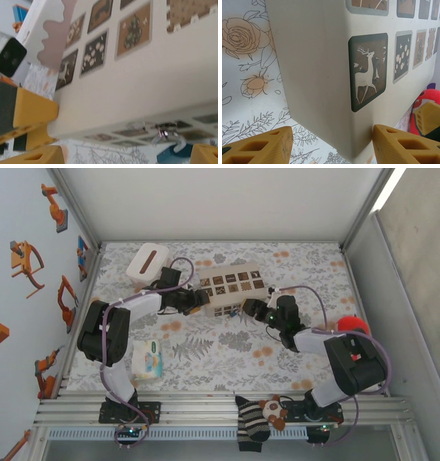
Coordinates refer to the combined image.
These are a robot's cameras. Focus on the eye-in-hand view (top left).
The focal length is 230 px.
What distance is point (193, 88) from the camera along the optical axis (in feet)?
0.350

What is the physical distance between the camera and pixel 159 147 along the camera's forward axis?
218mm

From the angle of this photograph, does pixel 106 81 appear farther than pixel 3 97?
No

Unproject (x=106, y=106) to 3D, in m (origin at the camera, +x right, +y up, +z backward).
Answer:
(-0.002, -0.016, -0.161)

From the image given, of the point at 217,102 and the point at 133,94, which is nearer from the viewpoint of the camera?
the point at 217,102

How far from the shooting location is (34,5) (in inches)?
20.25

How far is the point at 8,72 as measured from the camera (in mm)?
268

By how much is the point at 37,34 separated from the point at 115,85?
322 mm

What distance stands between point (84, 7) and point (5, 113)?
0.140 metres

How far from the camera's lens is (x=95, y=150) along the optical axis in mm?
298

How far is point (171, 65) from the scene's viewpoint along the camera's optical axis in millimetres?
123

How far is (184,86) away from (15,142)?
0.731 feet

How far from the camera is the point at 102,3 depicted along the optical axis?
22.6 centimetres

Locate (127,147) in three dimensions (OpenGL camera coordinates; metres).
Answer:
(0.020, -0.070, -0.250)

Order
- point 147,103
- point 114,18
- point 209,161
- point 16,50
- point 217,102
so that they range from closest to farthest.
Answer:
point 209,161 → point 217,102 → point 147,103 → point 114,18 → point 16,50

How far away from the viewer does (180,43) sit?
0.400 feet

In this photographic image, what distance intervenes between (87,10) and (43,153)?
7.77 inches
